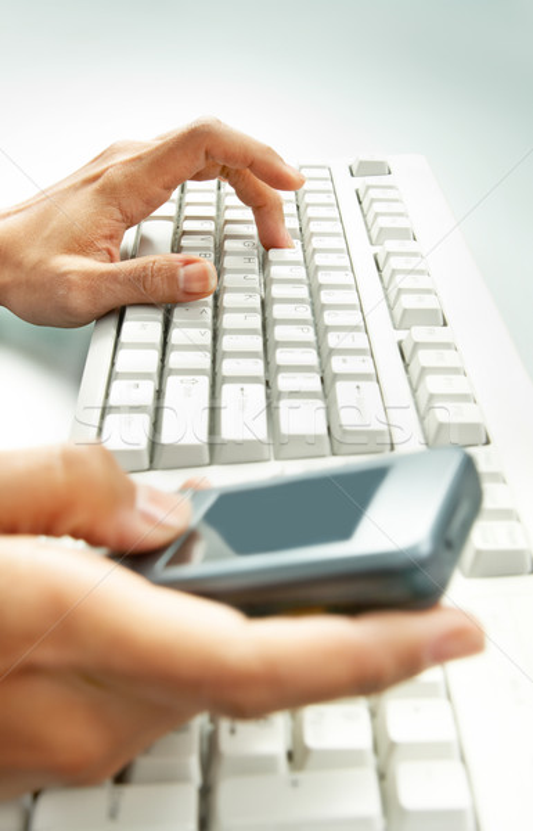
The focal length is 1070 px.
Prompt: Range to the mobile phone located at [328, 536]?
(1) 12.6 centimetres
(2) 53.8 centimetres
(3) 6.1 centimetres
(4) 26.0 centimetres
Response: 4

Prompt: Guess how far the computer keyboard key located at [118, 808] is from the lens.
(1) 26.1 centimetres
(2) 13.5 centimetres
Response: 1

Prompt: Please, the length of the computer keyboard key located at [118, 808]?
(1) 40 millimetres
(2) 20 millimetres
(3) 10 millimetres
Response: 1

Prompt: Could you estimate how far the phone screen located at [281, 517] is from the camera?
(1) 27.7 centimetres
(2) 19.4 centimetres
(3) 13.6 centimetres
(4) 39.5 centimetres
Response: 1

